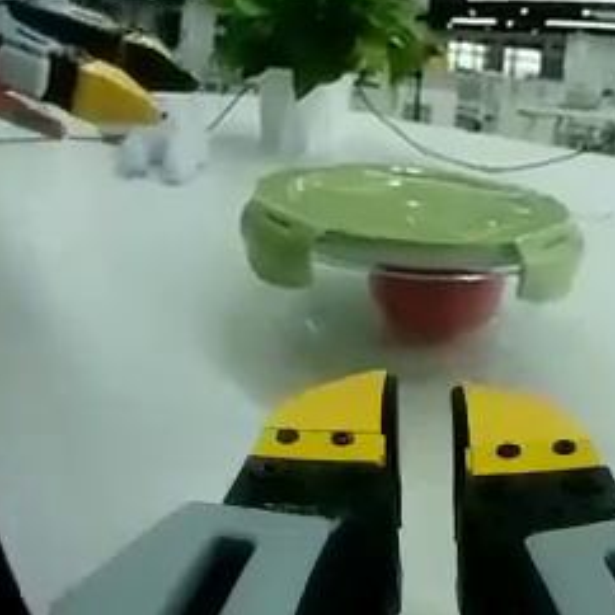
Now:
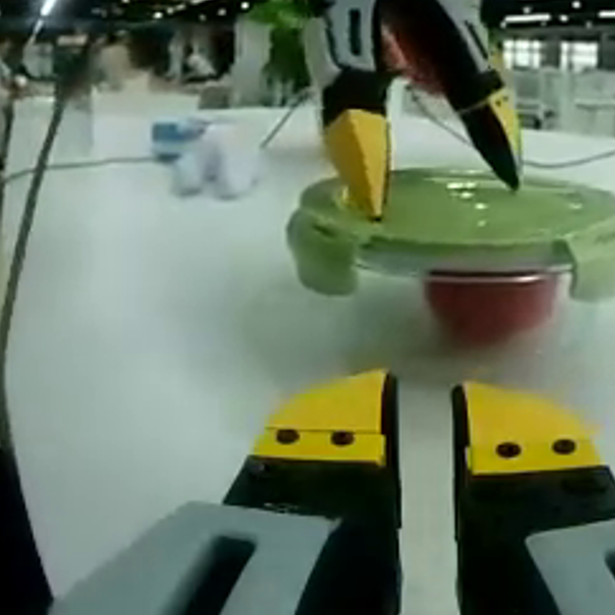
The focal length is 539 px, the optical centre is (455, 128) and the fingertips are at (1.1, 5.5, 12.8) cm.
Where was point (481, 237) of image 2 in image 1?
[432, 235]
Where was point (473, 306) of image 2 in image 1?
[420, 302]
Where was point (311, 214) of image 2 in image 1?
[266, 204]
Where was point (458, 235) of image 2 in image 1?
[410, 232]
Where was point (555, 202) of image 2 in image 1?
[503, 205]
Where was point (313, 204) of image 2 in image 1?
[268, 194]
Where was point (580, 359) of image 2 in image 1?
[526, 359]
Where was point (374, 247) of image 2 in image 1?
[328, 240]
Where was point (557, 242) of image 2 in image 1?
[507, 244]
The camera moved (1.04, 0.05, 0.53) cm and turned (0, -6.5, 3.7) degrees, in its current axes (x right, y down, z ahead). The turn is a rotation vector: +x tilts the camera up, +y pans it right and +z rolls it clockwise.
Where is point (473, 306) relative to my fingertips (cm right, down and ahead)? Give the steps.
Match in image 1: (420, 302)
Lens distortion: too large to triangulate
Estimated depth ≈ 25.6 cm
Right of the camera ≈ 0.9 cm
Down from the camera ≈ 8.8 cm
From the fingertips = (right, down, depth) - fingertips = (0.9, 8.8, 25.6) - (1.1, 5.5, 12.8) = (-0.2, 3.3, 12.8) cm
Between the fingers? no
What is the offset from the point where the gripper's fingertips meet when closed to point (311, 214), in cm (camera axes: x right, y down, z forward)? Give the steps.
Match in image 1: (266, 204)
Lens distortion: too large to triangulate
Estimated depth ≈ 23.9 cm
Right of the camera ≈ -6.6 cm
Down from the camera ≈ 4.0 cm
From the fingertips = (right, down, depth) - fingertips = (-6.6, 4.0, 23.9) - (1.1, 5.5, 12.8) = (-7.7, -1.5, 11.1) cm
Between the fingers? no
